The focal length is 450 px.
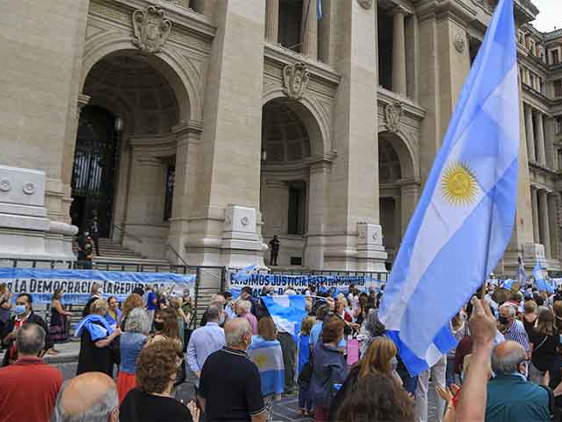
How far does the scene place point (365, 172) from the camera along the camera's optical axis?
77.3 ft

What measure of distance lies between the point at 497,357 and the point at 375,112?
22.7 meters

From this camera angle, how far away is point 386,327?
3.48 m

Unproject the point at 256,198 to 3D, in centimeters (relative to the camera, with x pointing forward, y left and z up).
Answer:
(1910, 104, 51)

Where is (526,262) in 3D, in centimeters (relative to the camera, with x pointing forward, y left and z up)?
(3116, -1700, -356)

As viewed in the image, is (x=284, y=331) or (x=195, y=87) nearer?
(x=284, y=331)

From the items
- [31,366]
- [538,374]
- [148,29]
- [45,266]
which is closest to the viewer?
[31,366]

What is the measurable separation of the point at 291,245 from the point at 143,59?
13.4 meters

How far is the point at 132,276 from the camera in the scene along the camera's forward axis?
11.6 metres

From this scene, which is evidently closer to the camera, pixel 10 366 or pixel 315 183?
pixel 10 366

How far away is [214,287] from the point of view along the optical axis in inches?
643

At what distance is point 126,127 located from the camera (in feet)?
74.1

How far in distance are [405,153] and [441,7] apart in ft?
33.8

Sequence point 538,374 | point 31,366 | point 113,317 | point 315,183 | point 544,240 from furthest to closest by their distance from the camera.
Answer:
point 544,240 > point 315,183 > point 113,317 > point 538,374 > point 31,366

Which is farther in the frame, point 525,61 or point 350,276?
point 525,61

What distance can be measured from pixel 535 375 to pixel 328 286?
35.2ft

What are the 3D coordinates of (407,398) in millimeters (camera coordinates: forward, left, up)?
(2081, -585, -864)

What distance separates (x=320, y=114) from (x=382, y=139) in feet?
23.9

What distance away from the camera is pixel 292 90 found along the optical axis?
73.6 feet

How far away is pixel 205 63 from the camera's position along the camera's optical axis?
64.1 ft

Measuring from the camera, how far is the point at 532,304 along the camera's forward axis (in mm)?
7452

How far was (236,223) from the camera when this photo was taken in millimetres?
17701

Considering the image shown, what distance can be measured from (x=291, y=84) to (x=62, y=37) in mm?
10912
